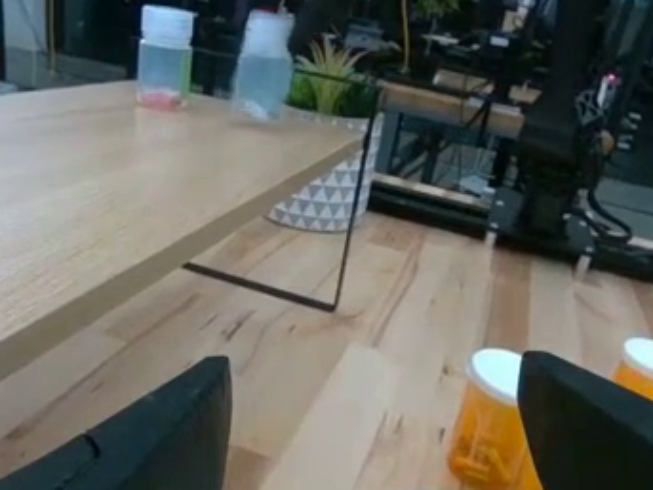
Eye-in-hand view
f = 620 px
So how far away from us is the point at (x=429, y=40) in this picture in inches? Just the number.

88.7

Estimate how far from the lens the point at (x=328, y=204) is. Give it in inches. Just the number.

26.1

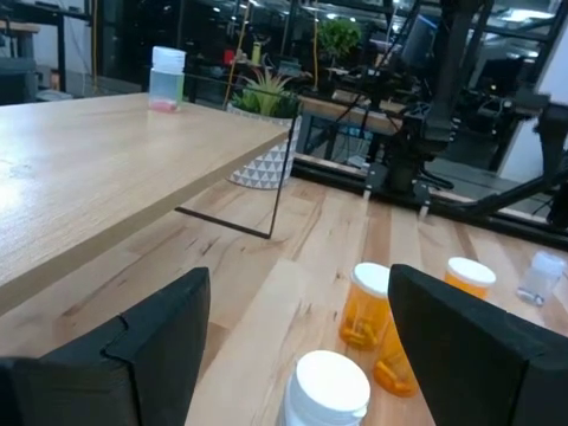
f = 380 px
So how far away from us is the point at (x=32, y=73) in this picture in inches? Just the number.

118.7

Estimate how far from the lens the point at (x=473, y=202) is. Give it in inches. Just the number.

29.0

